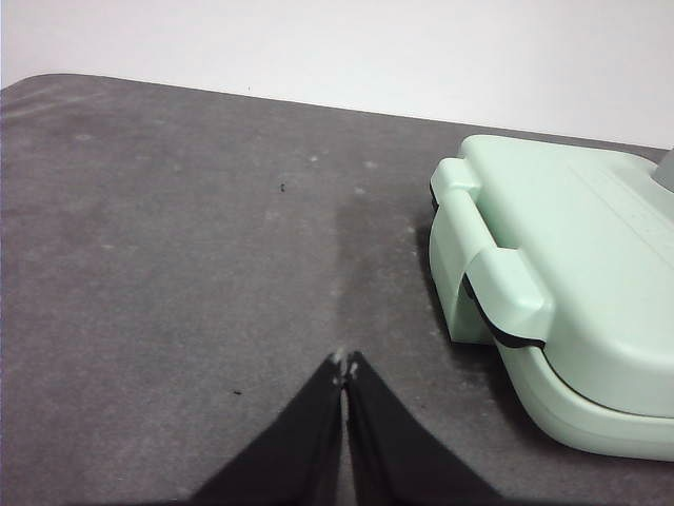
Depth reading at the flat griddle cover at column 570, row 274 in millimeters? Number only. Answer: 230
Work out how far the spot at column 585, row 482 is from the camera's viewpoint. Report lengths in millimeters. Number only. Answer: 237
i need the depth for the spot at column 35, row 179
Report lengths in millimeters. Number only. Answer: 418
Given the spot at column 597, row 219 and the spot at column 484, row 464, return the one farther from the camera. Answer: spot at column 597, row 219
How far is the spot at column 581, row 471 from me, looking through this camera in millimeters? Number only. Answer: 242
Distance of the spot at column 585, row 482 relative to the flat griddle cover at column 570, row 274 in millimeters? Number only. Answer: 104
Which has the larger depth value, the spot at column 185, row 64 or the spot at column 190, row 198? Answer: spot at column 185, row 64
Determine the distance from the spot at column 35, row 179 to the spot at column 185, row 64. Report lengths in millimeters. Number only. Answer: 317
